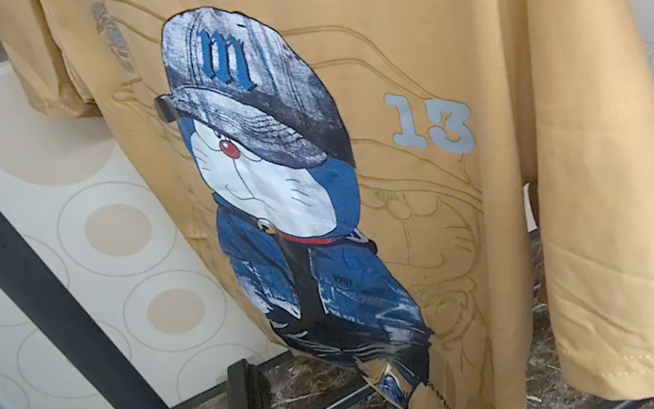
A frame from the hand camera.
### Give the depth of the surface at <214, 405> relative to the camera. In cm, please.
About 65.2 centimetres

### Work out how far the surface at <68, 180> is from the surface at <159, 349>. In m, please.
About 0.215 metres

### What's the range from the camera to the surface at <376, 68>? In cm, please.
About 23.9 centimetres

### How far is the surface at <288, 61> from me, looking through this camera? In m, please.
About 0.277 metres

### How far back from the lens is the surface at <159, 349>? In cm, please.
About 67.6 centimetres

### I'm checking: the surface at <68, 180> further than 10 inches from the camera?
Yes

